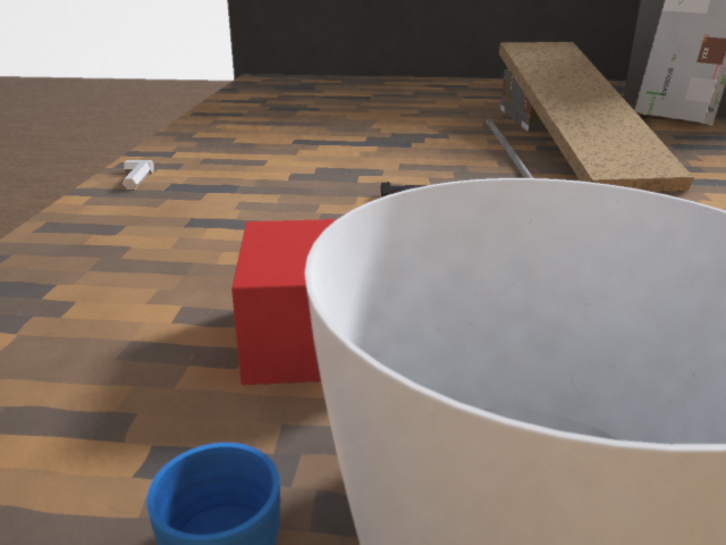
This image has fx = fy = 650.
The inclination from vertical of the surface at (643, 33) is 0 deg.
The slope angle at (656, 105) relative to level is 75 deg.
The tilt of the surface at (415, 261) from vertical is 7 deg.
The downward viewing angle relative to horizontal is 27 deg.
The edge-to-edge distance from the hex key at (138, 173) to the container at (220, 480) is 11 inches.
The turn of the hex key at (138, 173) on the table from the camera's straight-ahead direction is 2 deg.
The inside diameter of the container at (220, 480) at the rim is 1 inch.
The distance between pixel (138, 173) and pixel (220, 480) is 12 inches.
